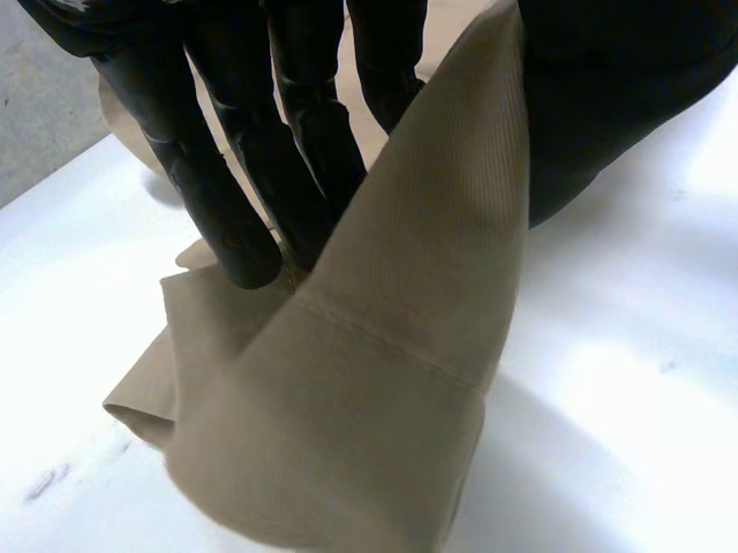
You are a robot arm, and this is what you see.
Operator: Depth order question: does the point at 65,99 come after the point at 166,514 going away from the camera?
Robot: yes
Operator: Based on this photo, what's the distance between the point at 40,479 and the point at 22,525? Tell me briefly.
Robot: Looks like 0.9 inches.
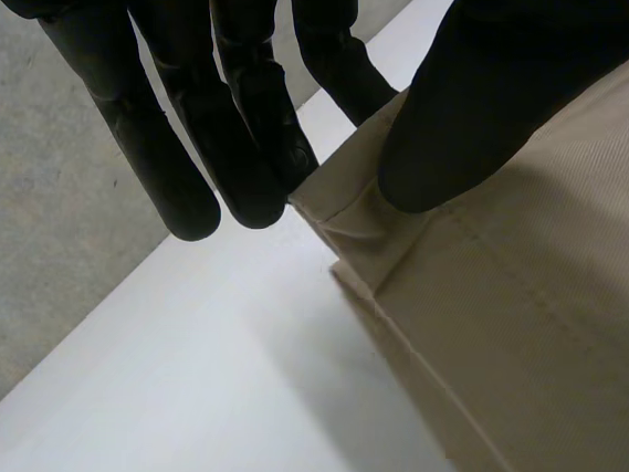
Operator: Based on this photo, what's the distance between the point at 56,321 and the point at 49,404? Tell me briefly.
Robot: Looks like 5.5 inches.
